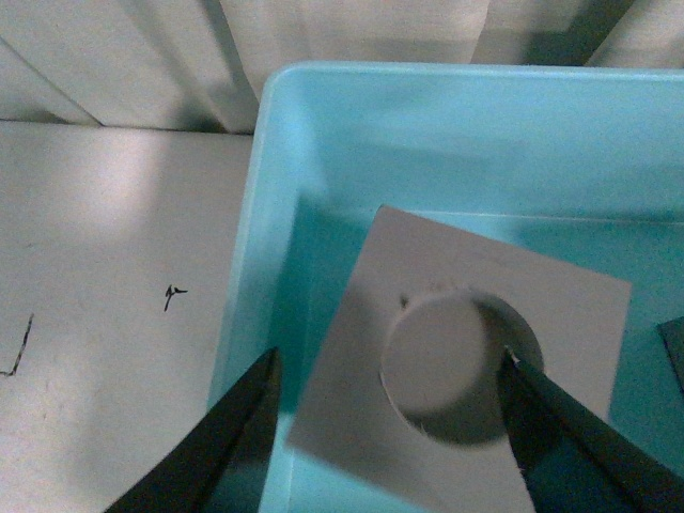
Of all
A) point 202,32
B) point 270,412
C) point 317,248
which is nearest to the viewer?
point 270,412

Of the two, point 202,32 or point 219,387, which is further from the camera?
point 202,32

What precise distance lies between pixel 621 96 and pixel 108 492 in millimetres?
286

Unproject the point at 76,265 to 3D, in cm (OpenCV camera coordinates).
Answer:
(-15.9, 0.2, 25.3)

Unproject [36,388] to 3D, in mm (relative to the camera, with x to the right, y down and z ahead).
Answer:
(-164, 68, 227)

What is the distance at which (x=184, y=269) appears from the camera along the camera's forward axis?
24.8 cm

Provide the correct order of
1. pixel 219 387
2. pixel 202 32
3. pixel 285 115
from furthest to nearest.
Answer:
pixel 202 32, pixel 285 115, pixel 219 387

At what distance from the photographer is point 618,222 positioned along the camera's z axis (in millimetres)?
239

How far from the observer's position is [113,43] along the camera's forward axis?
20.2 cm

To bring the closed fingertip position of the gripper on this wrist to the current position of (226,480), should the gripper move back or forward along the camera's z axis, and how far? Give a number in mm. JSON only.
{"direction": "back", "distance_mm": 34}

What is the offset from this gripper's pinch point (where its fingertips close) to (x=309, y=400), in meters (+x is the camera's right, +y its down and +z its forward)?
(-0.019, 0.022, 0.031)

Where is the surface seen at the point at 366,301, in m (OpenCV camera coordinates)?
(0.008, 0.013, 0.145)

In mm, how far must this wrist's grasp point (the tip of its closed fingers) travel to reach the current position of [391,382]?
38

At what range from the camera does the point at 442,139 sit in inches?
7.45

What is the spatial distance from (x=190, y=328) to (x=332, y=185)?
11.1 cm

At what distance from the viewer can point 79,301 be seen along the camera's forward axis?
244 mm

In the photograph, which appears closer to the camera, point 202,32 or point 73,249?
point 202,32

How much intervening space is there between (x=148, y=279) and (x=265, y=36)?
148mm

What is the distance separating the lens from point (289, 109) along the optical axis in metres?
0.17

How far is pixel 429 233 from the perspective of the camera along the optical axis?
0.501 feet

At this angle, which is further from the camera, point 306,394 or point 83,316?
point 83,316

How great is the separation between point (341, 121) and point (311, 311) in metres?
0.10

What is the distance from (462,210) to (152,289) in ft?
0.60

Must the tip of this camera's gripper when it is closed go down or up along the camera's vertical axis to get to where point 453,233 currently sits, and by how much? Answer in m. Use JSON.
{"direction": "up", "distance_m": 0.032}

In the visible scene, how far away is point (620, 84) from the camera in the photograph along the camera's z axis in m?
0.16

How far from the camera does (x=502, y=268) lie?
0.14 m

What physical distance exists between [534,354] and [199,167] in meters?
0.23
